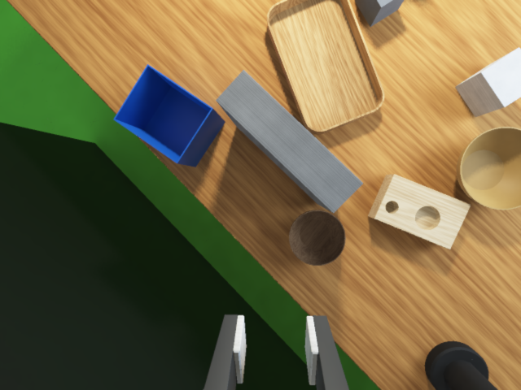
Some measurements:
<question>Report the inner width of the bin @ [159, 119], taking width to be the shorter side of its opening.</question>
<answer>9.0 centimetres</answer>
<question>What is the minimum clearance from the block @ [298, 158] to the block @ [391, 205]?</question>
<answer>6.7 centimetres</answer>
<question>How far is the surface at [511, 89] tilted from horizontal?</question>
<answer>0°</answer>
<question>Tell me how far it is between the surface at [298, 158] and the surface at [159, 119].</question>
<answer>28.6 centimetres</answer>
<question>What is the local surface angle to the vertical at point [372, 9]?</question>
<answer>0°</answer>
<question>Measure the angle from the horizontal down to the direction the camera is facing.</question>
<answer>85°</answer>
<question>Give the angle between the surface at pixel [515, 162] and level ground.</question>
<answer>47°</answer>
